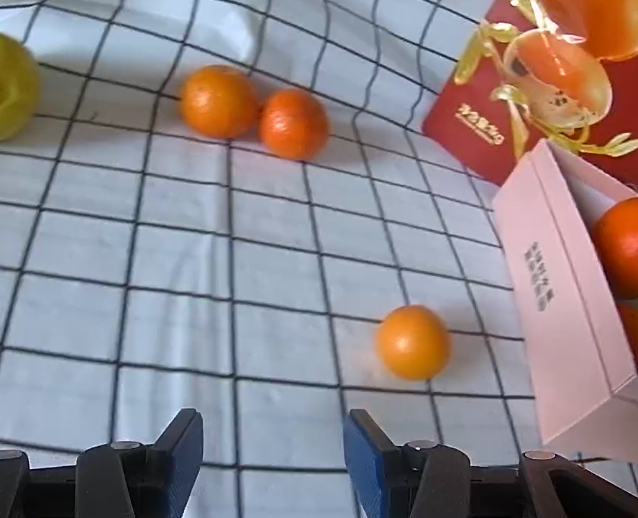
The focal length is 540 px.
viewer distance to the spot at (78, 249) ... 222 millimetres
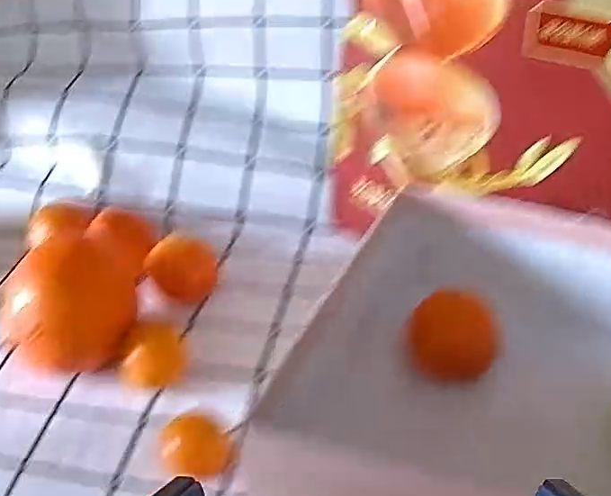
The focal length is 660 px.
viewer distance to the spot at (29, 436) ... 288 millimetres
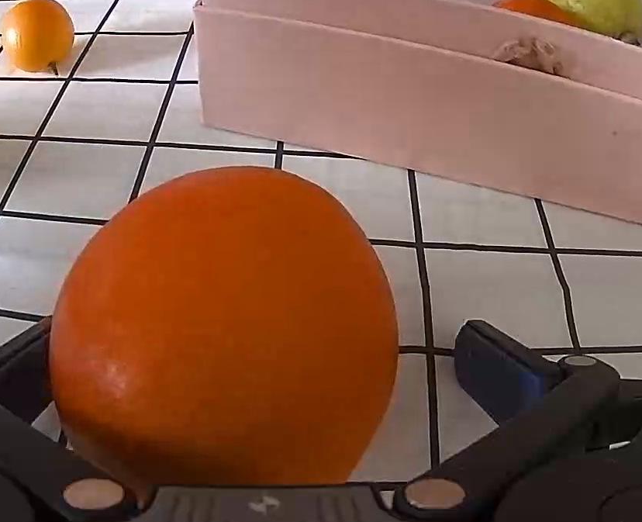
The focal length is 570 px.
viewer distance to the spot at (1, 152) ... 193 millimetres
